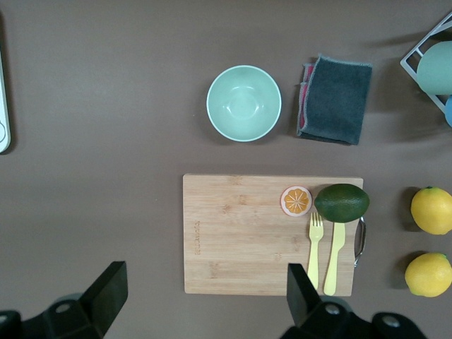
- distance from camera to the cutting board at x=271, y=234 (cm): 51.5
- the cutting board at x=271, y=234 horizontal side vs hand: right
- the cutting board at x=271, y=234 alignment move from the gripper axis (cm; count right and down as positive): [9.6, 10.0]
